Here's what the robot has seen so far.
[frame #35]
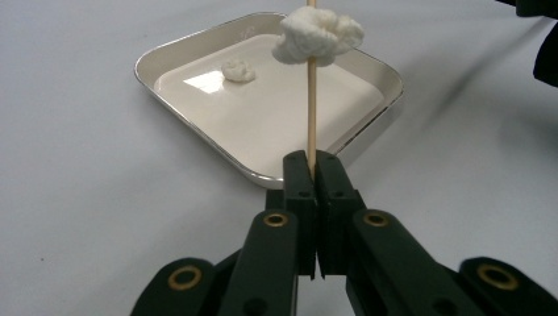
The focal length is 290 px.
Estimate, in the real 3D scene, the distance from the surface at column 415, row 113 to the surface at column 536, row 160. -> 8.5 cm
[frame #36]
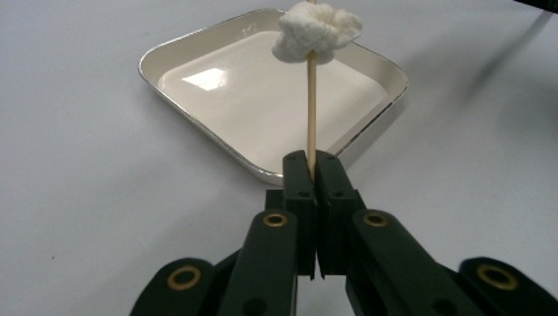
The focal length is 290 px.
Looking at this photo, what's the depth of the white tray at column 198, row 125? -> 16.2 cm
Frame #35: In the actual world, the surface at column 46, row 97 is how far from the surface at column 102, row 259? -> 13.1 cm
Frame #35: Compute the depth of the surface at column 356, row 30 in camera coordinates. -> 9.9 cm
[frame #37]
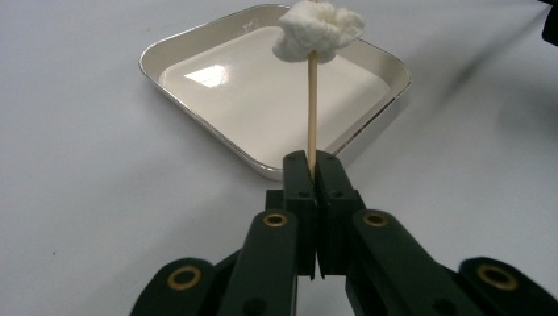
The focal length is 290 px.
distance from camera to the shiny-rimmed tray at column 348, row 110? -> 20.1 cm
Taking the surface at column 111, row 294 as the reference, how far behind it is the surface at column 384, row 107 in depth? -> 6.2 cm
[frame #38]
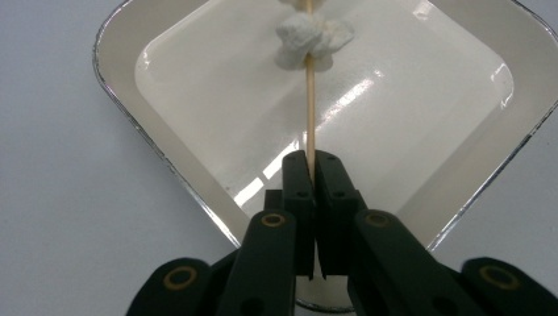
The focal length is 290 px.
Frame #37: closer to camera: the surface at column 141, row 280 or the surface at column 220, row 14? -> The surface at column 141, row 280
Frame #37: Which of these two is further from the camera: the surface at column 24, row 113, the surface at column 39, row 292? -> The surface at column 24, row 113
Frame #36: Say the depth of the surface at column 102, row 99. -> 19.1 cm
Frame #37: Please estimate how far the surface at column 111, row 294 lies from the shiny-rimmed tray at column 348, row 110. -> 17.0 cm
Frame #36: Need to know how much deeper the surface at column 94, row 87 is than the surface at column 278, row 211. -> 12.3 cm
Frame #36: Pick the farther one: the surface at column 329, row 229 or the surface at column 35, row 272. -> The surface at column 35, row 272
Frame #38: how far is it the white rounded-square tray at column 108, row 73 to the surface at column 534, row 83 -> 17.7 cm
